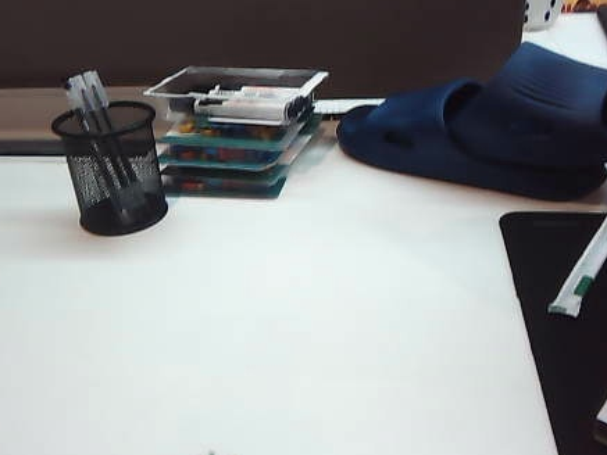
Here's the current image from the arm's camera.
Could you estimate how far pixel <606, 394> is from the camera?
about 36.4 cm
Could you estimate how far pixel <579, 176> is from the camera?
about 56.6 cm
Could you estimate how far pixel <200, 124> is from the camera?
about 65.7 cm
